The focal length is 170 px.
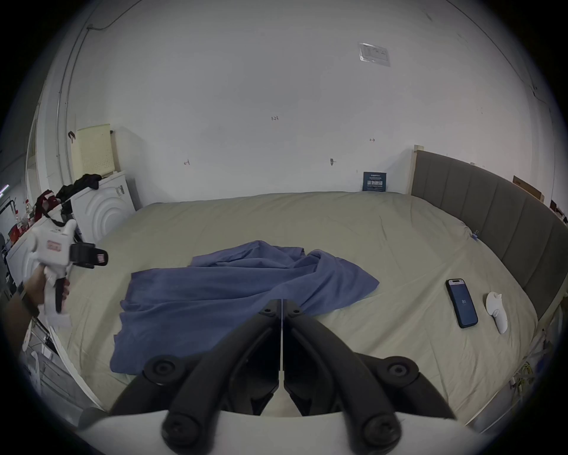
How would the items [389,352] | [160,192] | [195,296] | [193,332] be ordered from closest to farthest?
[389,352], [193,332], [195,296], [160,192]

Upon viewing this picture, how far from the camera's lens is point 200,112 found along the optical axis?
2.743ft

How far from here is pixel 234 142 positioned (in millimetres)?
941

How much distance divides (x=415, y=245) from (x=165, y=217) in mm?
1164

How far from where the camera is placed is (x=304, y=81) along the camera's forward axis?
0.743m

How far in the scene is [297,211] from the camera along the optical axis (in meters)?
0.743

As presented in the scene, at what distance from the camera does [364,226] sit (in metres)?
0.590

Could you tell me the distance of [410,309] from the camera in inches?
10.83

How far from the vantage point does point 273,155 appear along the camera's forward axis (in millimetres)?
975

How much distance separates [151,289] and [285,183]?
3.024ft

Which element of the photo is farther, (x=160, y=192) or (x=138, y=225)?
(x=160, y=192)

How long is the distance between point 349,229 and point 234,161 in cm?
81.8

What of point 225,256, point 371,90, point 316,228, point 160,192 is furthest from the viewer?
point 160,192

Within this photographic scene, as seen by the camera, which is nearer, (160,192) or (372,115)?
(372,115)

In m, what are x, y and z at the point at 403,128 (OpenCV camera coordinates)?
(0.802, -0.669, 0.816)

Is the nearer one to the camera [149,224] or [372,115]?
[149,224]

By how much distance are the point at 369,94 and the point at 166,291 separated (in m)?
1.366

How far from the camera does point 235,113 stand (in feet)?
2.788

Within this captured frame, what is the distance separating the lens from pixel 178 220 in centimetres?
74.8

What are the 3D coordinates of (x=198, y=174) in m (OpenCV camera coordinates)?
(-0.600, -0.369, 1.042)

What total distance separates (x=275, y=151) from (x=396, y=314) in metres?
0.993

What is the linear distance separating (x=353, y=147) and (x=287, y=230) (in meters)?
0.740

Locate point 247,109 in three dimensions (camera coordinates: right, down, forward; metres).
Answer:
(-0.221, -0.714, 0.839)
